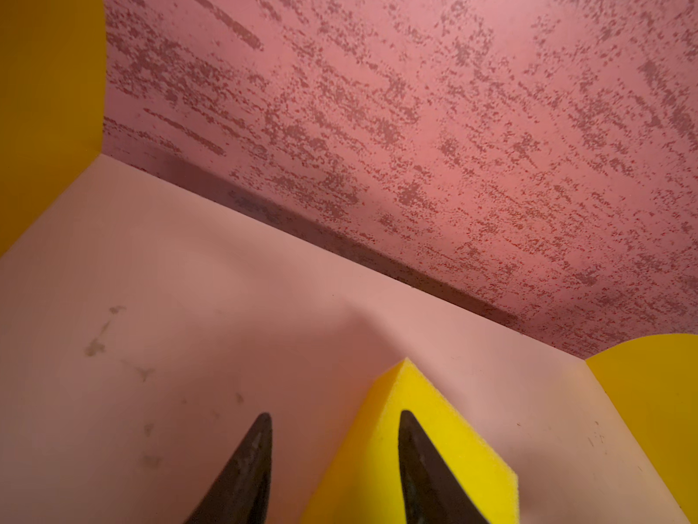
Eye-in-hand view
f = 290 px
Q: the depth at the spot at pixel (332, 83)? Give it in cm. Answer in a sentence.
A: The estimated depth of the spot at pixel (332, 83) from the camera is 22.3 cm.
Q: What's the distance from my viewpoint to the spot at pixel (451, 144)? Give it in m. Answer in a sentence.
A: The range from the camera to the spot at pixel (451, 144) is 0.260 m.
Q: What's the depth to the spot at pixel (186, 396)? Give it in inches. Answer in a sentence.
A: From the lens, the spot at pixel (186, 396) is about 4.1 in away.
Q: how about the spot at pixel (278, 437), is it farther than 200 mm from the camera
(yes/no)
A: No.
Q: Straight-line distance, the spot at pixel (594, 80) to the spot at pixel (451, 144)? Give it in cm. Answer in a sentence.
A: The vector from the spot at pixel (594, 80) to the spot at pixel (451, 144) has a length of 10.8 cm.
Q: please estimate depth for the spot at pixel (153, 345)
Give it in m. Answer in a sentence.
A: Measured from the camera, the spot at pixel (153, 345) is 0.107 m away.
